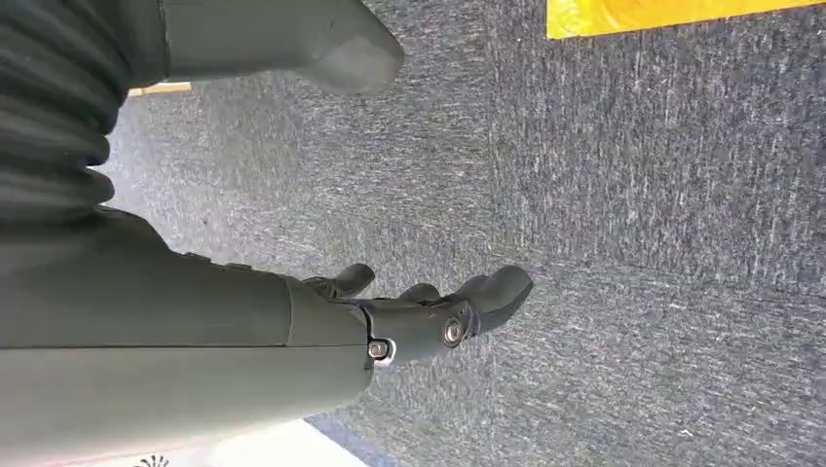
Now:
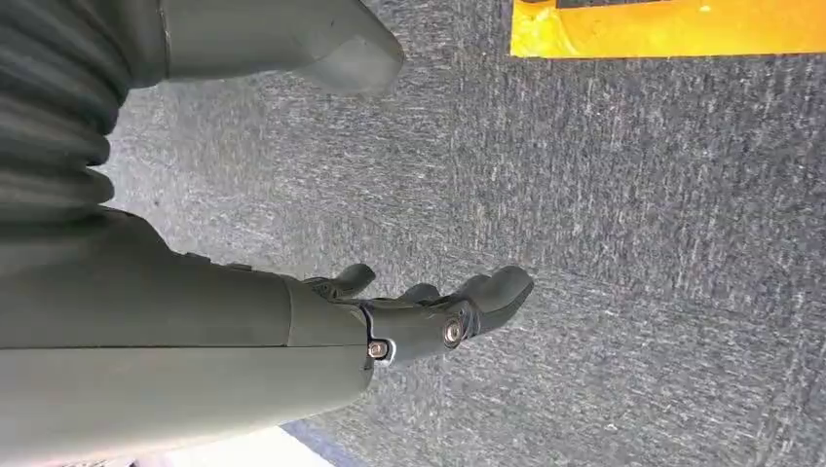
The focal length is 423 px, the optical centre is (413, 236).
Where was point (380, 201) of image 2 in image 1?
[419, 203]
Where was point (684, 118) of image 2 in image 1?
[750, 83]
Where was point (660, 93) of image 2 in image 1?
[720, 59]
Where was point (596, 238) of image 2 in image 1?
[654, 225]
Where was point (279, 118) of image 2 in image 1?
[315, 128]
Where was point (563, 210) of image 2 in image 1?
[615, 197]
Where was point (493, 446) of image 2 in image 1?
[553, 455]
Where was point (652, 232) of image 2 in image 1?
[719, 213]
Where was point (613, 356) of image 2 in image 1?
[682, 354]
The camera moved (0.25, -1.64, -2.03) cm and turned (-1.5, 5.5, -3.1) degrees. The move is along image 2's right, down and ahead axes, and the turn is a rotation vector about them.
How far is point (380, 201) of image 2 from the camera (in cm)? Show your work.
In image 1: (419, 203)
Lens distortion: small
Corrected for the turn = (419, 203) rotated by (1.5, -5.5, 3.1) degrees = (380, 191)
Parallax in y = 191 - 201 = -10 px
Pixels from centre = 191 - 236 = -45 px
Depth = (focal length * move down - pixels from centre * move ahead) / parallax = (423 * (-1.64) - (-45) * (-2.03)) / (-10) = (-693.72 - 91.35) / (-10) = -785.07 / (-10) = 78.5 cm
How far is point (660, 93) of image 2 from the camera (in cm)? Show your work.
In image 1: (720, 59)
Lens distortion: small
Corrected for the turn = (720, 59) rotated by (1.5, -5.5, 3.1) degrees = (673, 72)
Parallax in y = 72 - 93 = -21 px
Pixels from centre = 72 - 236 = -164 px
Depth = (focal length * move down - pixels from centre * move ahead) / parallax = (423 * (-1.64) - (-164) * (-2.03)) / (-21) = (-693.72 - 332.92) / (-21) = -1026.64 / (-21) = 48.9 cm
